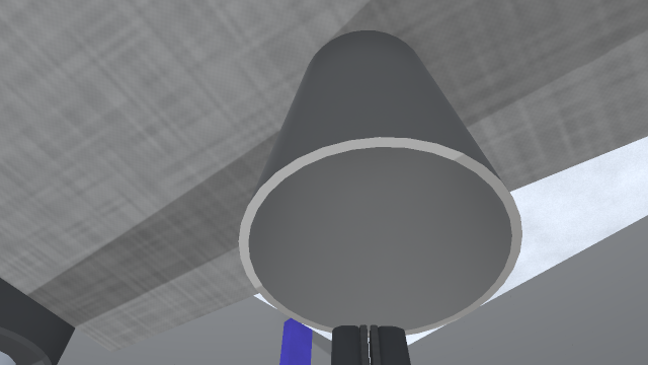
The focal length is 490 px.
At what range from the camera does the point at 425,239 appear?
0.643 ft

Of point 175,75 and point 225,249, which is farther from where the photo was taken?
point 225,249

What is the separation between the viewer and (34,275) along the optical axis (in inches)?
13.00

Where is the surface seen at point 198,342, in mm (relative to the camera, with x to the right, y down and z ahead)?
(-488, 623, 1895)

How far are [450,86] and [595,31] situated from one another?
0.07 meters

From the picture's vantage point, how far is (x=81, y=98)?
9.69 inches

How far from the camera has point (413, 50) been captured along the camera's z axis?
0.23 m

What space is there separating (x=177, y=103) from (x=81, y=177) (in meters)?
0.08

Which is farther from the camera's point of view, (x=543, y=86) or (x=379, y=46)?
(x=543, y=86)

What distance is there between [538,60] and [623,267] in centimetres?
163.9

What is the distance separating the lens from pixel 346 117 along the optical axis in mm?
140

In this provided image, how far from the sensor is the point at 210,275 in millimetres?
325

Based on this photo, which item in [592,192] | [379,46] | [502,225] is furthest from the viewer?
[592,192]

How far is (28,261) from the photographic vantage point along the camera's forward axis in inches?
12.66

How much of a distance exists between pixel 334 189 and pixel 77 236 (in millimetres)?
183

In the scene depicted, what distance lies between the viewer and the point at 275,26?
22.1 centimetres

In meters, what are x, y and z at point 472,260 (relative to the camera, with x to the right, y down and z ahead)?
(0.052, 0.027, 0.172)
